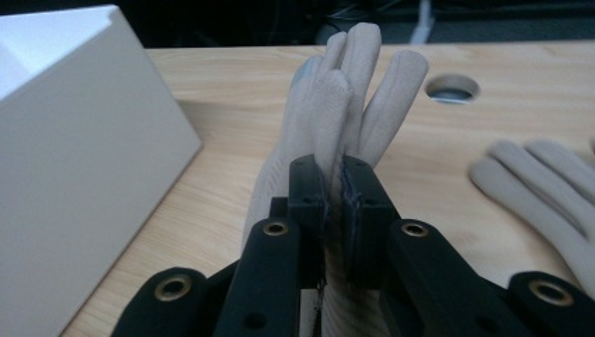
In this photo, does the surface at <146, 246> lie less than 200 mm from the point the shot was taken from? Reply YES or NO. NO.
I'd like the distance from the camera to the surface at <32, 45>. 305 mm.
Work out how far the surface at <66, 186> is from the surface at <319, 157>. 195 mm.
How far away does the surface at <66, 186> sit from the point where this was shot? 211 mm.
